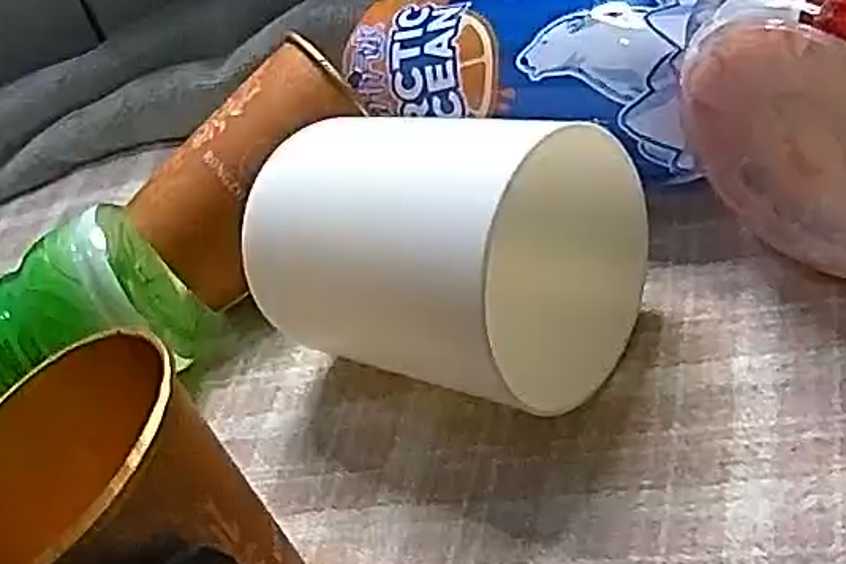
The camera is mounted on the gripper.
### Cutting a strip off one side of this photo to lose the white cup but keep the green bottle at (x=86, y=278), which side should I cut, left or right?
Right

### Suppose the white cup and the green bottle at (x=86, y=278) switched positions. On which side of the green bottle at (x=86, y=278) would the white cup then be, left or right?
Left

